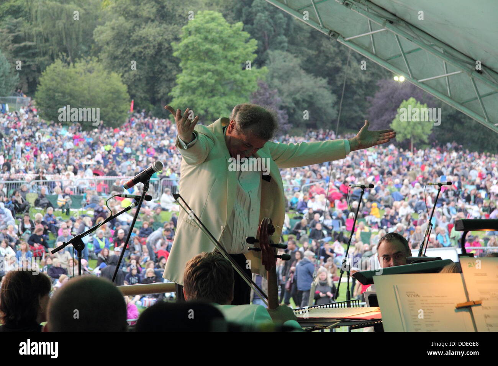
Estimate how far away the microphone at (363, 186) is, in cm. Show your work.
Edge pixels: (350, 186), (374, 186)
Real size parallel to the image plane ≈ 23.8 cm
Size in the image = 374 - 350 = 24 px
Focal length ≈ 560 px
Depth = focal length · real size / size in the image = 560 · 23.8 / 24 = 555.3 cm
